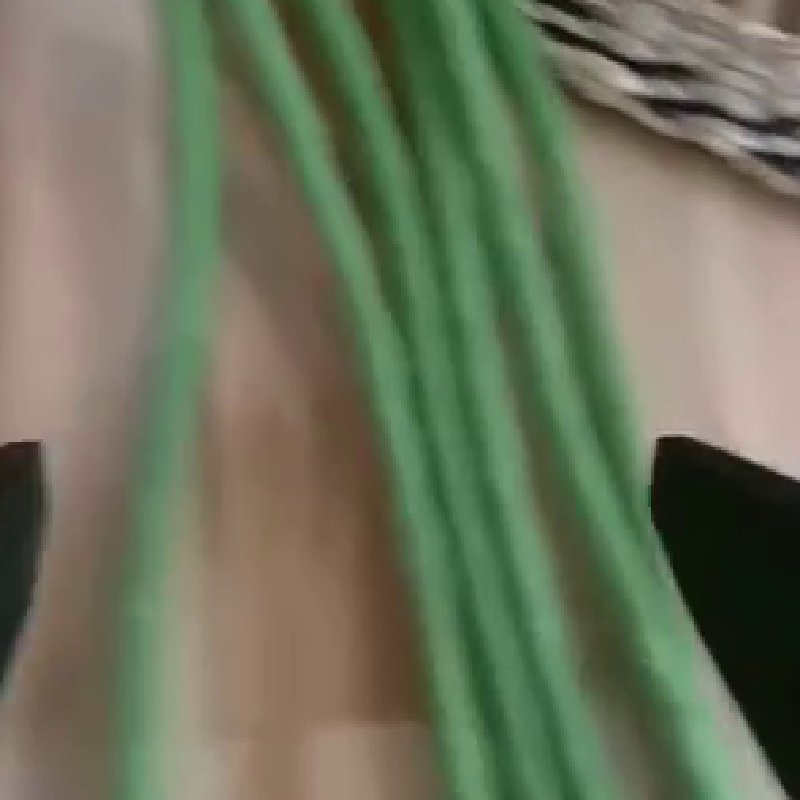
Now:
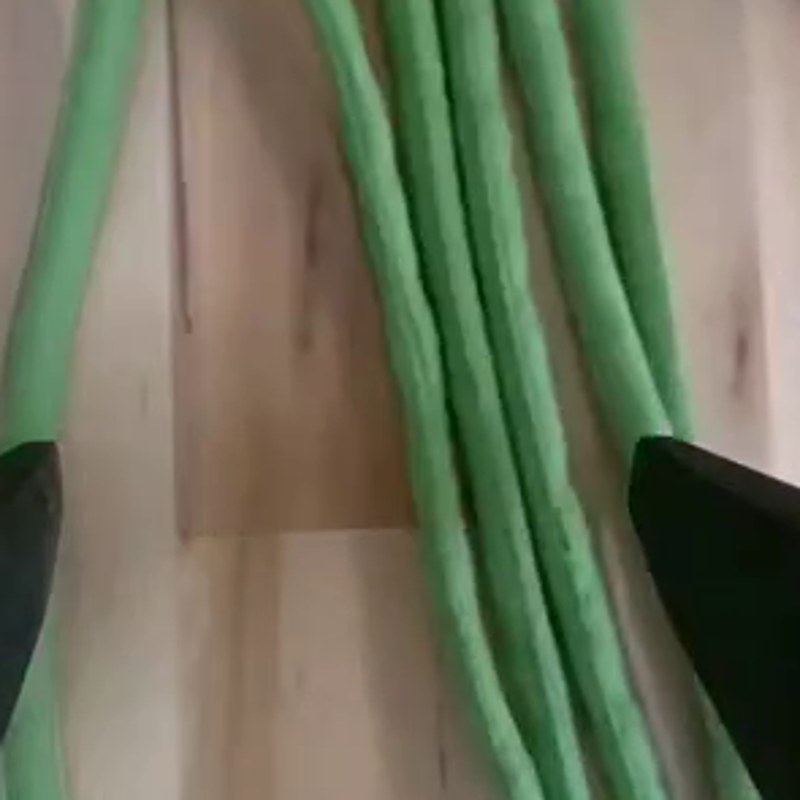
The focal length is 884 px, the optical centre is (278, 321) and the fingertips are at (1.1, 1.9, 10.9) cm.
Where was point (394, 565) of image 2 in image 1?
[407, 756]
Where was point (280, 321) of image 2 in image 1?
[300, 534]
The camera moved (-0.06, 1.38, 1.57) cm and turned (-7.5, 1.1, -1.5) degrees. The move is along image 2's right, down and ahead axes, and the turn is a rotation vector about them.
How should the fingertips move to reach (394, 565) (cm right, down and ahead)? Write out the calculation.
In image 1: (407, 756)
Lens distortion: too large to triangulate
Estimated depth ≈ 12.1 cm
Right of the camera = (x - centre x) · depth / focal length = (394 - 278) · 12.1 / 884 = 1.6 cm
Down from the camera = (y - centre y) · depth / focal length = (565 - 321) · 12.1 / 884 = 3.3 cm
Offset = (right, down, depth) - fingertips = (1.6, 3.3, 12.1) - (1.1, 1.9, 10.9) = (0.5, 1.4, 1.2) cm
Between the fingers? no
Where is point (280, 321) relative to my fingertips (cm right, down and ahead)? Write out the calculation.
In image 1: (300, 534)
Lens distortion: small
Without the rotation = (300, 534) rotated by (7.5, -1.1, 1.5) degrees = (279, 415)
Disparity in y = 415 - 321 = 94 px
Pixels from centre = 415 - 321 = 94 px
Depth = (focal length · move down - pixels from centre · move ahead) / disparity = (884 · 1.38 - 94 · 1.57) / 94 = (1219.92 - 147.58) / 94 = 1072.34 / 94 = 11.4 cm
Right of the camera = (x - centre x) · depth / focal length = (280 - 278) · 11.4 / 884 = 0.0 cm
Down from the camera = (y - centre y) · depth / focal length = (321 - 321) · 11.4 / 884 = 0.0 cm
Offset = (right, down, depth) - fingertips = (0.0, 0.0, 11.4) - (1.1, 1.9, 10.9) = (-1.1, -1.9, 0.5) cm
Between the fingers? maybe
